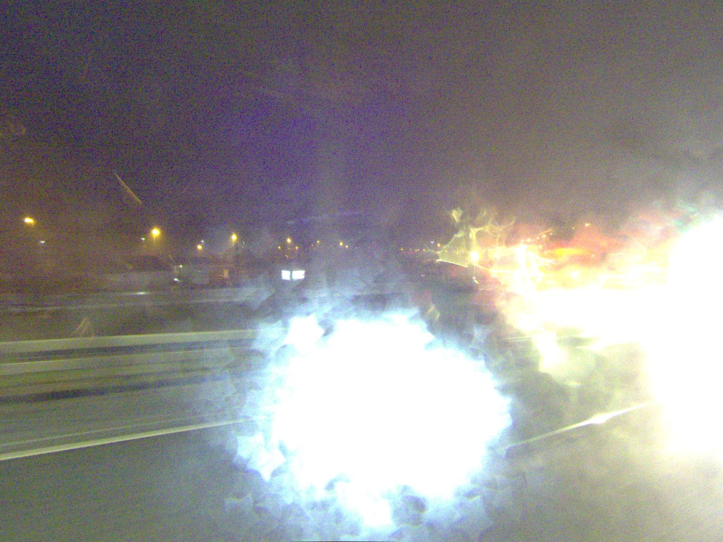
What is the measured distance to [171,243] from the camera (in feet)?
33.1

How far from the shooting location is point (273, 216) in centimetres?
1665

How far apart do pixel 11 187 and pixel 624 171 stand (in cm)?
1652

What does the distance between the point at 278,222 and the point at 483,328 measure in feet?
43.9

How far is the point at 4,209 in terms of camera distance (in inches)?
404

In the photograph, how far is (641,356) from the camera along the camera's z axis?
175 inches

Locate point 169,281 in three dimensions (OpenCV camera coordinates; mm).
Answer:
(-4166, 215, 9494)

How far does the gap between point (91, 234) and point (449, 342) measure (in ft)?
34.1

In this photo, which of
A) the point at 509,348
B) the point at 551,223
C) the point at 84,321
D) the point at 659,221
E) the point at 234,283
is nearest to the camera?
the point at 509,348

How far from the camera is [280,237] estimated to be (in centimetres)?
1713

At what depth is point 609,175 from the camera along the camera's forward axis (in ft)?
51.8

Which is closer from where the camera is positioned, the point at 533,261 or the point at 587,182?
the point at 587,182

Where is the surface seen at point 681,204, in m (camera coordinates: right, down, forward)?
(9.67, -1.93, 13.86)

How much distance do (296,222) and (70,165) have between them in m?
8.44

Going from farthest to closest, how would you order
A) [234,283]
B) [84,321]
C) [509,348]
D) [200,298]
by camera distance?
[234,283] → [200,298] → [84,321] → [509,348]

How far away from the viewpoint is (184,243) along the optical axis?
32.7 ft

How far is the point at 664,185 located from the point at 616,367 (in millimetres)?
12168

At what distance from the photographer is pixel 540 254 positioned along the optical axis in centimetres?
2403

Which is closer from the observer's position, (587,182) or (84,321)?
(84,321)

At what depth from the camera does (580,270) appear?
62.9ft

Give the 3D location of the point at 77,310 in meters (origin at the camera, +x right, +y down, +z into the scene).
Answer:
(-5.77, 0.78, 8.81)

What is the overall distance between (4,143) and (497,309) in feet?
35.7

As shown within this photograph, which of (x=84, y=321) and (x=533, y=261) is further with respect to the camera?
(x=533, y=261)
